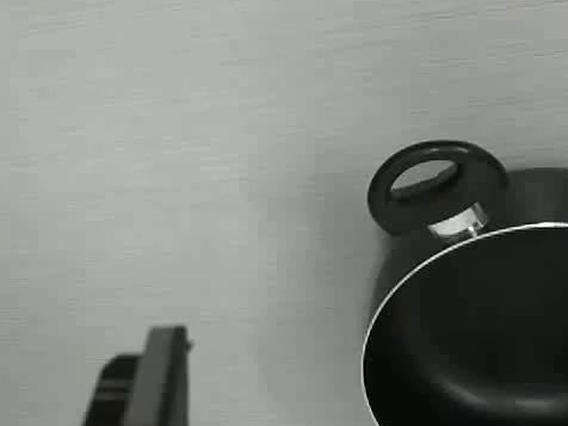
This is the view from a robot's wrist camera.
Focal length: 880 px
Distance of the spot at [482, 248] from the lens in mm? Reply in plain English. The camera is 662 mm from the spot at [482, 248].
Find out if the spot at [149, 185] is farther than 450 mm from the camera Yes
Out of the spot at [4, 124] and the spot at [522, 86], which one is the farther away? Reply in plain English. Looks like the spot at [4, 124].
